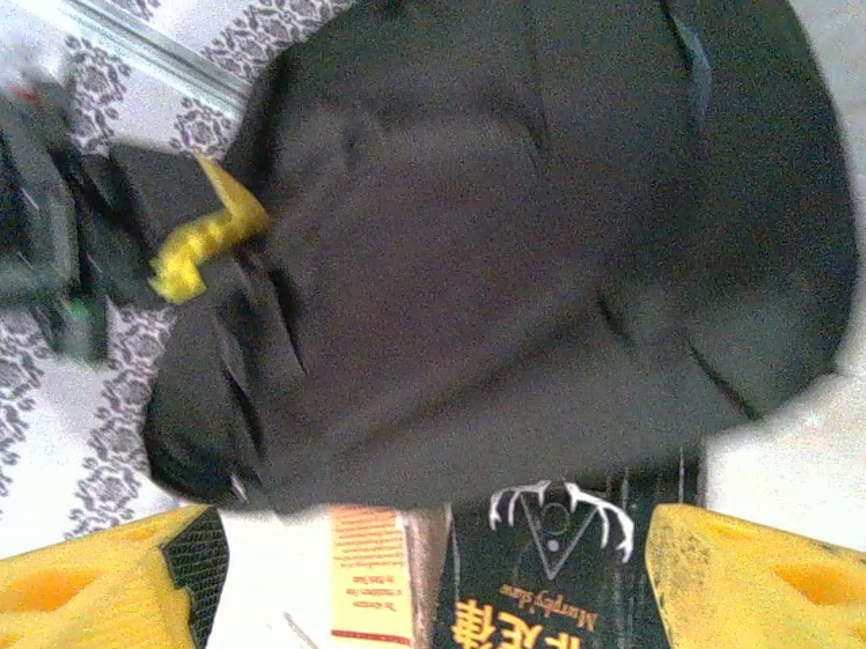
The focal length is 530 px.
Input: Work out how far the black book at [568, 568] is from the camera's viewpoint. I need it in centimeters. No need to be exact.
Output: The camera's distance to the black book at [568, 568] comes out to 28 cm.
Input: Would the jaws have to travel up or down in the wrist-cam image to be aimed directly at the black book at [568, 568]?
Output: To aim directly at the black book at [568, 568], the end effector must shift, in its own camera frame, down.
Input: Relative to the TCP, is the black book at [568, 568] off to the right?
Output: Yes
